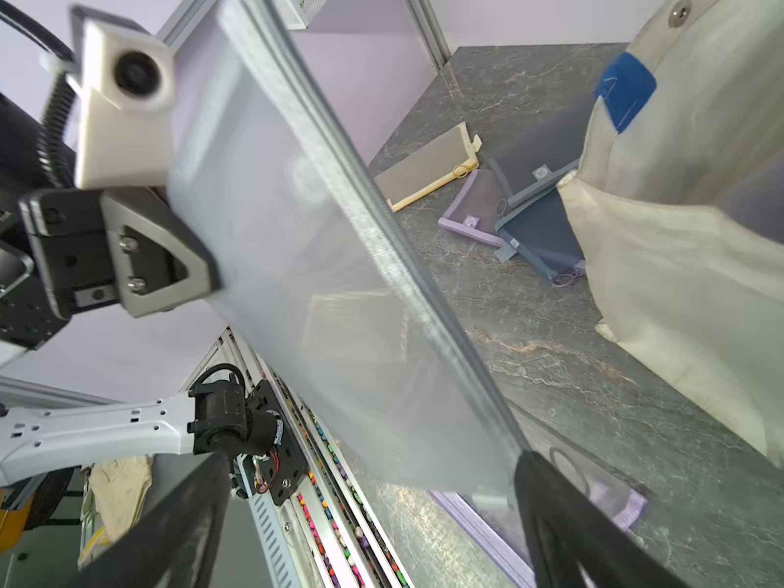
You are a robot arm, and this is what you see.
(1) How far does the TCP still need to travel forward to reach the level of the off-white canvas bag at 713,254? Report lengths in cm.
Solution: 9.6 cm
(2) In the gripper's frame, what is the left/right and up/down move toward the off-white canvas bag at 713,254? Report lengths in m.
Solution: 0.174 m to the right, 0.026 m up
